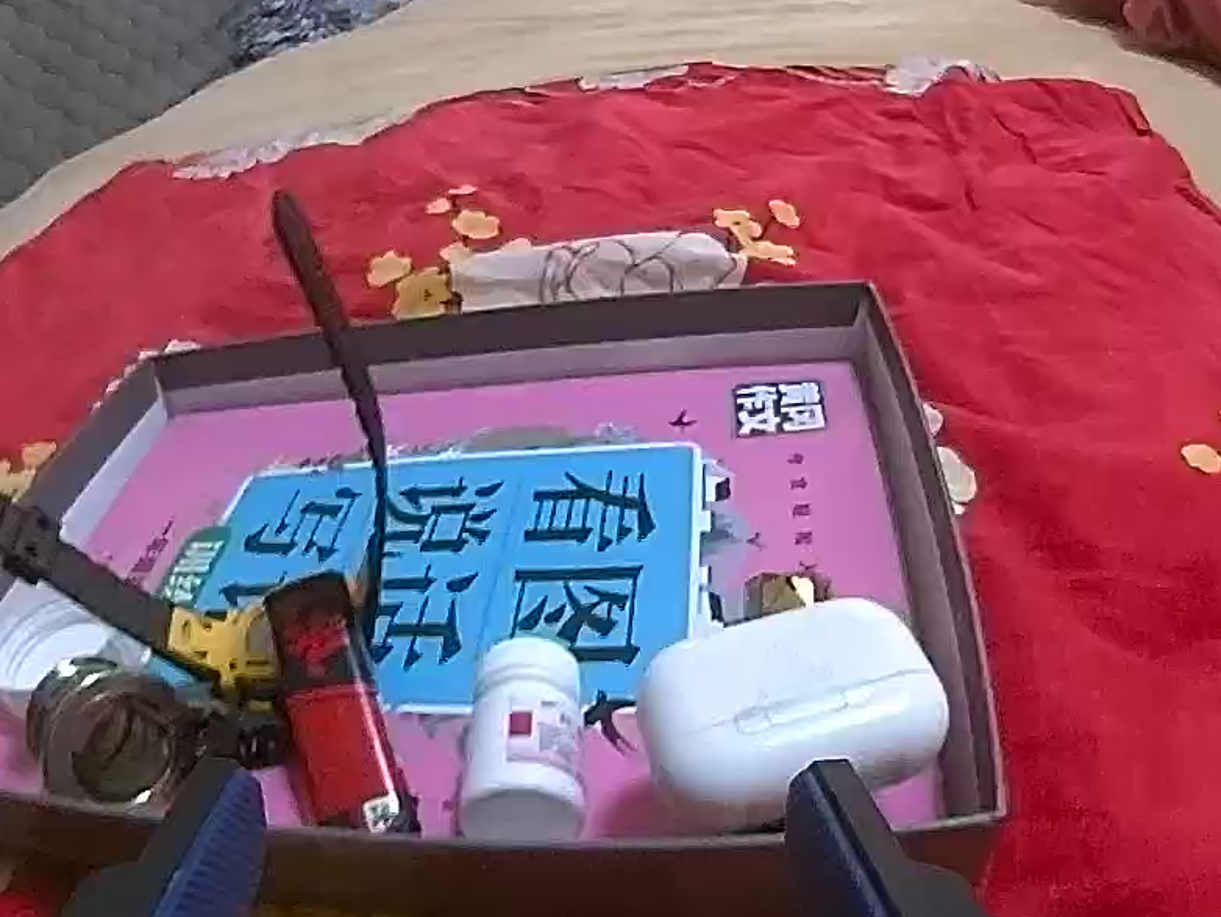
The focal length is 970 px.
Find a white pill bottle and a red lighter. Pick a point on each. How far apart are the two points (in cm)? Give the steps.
White pill bottle: at (528, 703), depth: about 20.6 cm
Red lighter: at (345, 766), depth: about 21.2 cm
Gap in the image plane: about 4.5 cm
Depth gap = 21.2 - 20.6 = 0.6 cm
Distance = sqrt(gap in the image plane^2 + depth gap^2) = sqrt(4.5^2 + 0.6^2) = 4.5 cm
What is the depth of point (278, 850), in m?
0.191
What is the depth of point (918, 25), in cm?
82.0
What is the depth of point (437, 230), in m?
0.491
